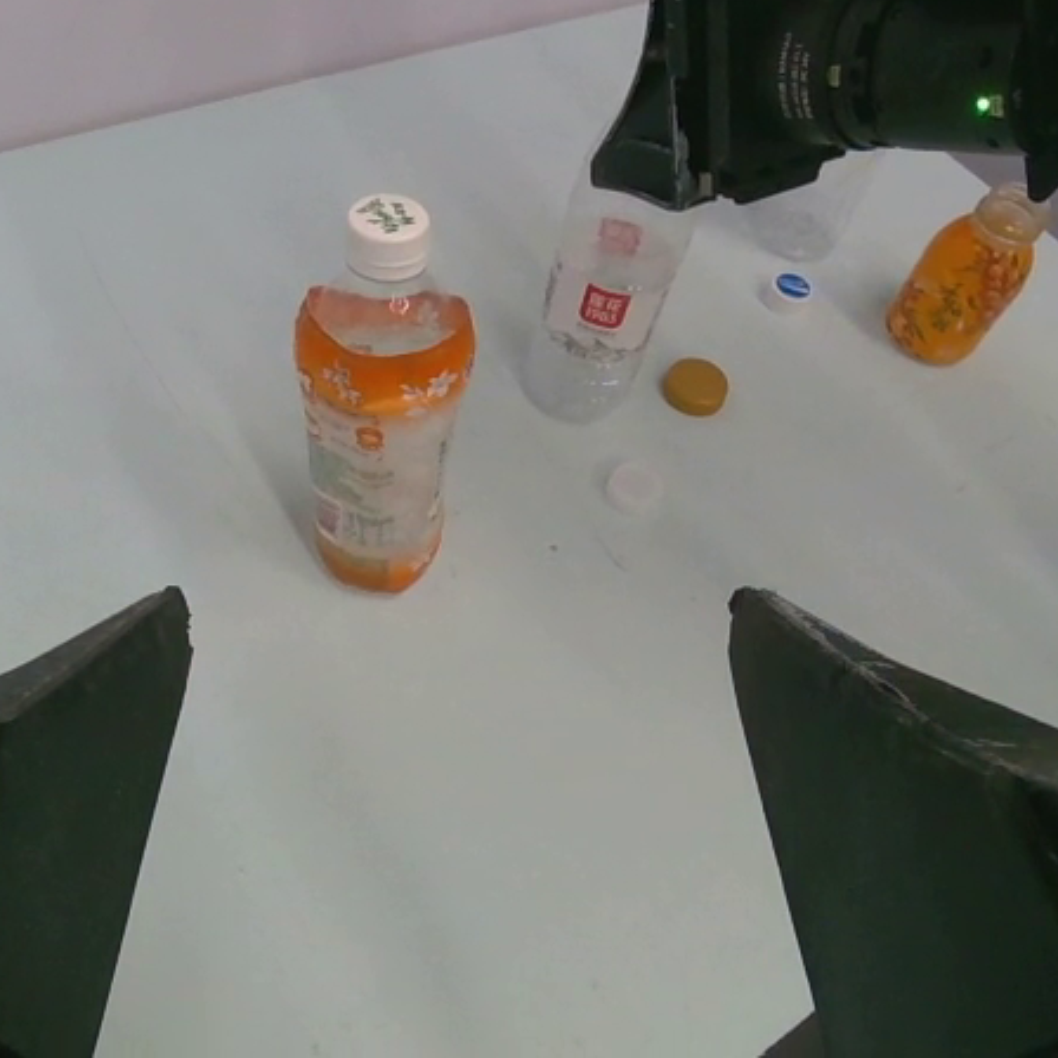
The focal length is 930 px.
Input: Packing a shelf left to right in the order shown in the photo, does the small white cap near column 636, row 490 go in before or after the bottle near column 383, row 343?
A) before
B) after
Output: B) after
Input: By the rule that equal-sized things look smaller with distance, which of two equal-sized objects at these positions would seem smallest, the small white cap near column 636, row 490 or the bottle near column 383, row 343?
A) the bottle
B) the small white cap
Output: B) the small white cap
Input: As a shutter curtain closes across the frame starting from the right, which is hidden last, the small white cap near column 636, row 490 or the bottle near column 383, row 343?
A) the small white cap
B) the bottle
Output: B) the bottle
